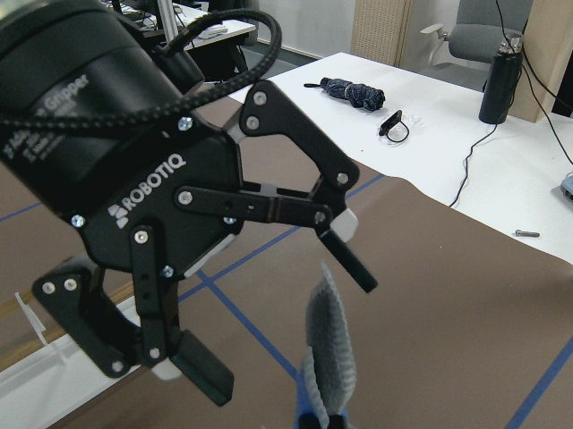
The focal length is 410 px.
[INFO] point [506, 140] range from camera: 107 cm
[INFO] point [335, 125] depth value: 120 cm
[INFO] point [479, 205] distance to camera: 88 cm
